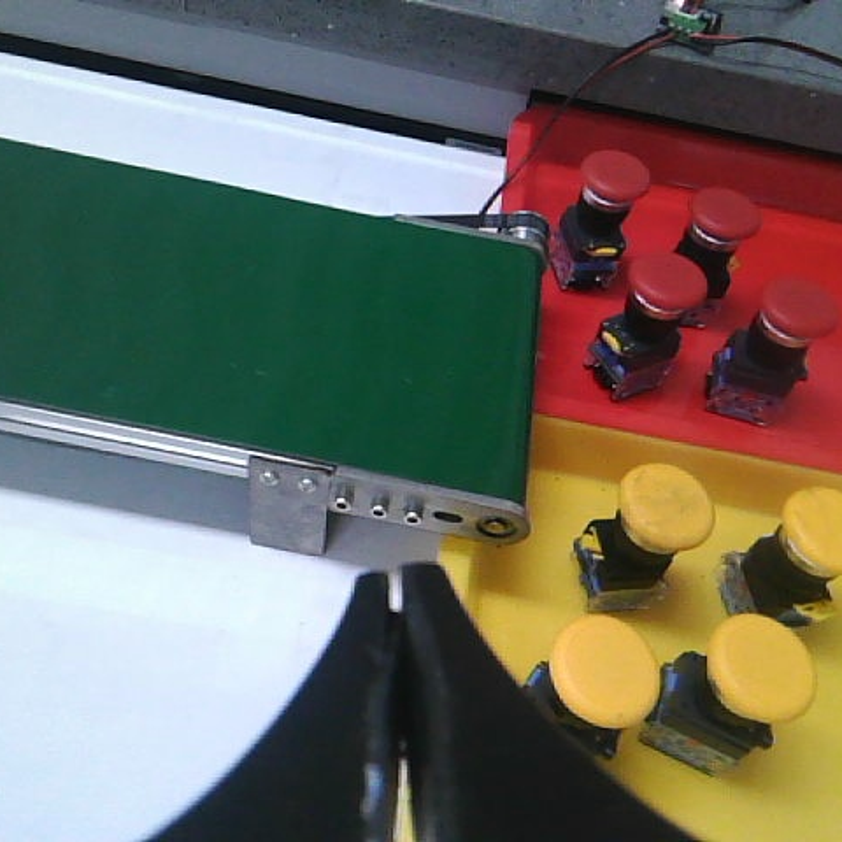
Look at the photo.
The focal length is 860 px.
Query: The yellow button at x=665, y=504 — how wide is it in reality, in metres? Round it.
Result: Maybe 0.04 m.
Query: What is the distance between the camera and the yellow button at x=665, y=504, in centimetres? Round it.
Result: 34 cm.
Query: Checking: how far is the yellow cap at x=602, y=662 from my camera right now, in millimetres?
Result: Looks like 299 mm.
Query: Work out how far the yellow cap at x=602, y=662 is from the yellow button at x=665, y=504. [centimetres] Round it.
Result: That's roughly 7 cm.
